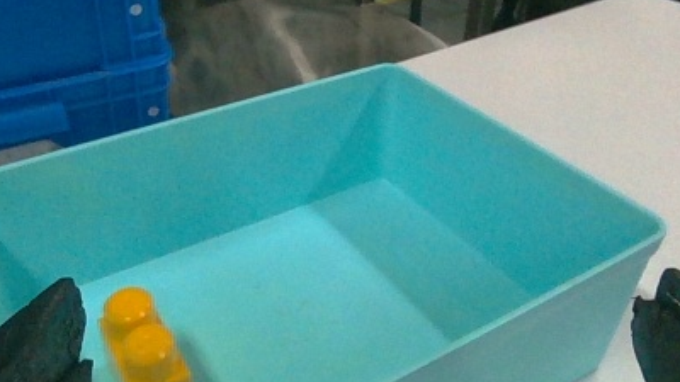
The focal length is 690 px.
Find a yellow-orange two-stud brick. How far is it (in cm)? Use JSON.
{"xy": [150, 379], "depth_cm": 33.5}
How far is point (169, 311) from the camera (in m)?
0.433
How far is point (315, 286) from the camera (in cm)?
45.2
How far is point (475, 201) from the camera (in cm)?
47.0
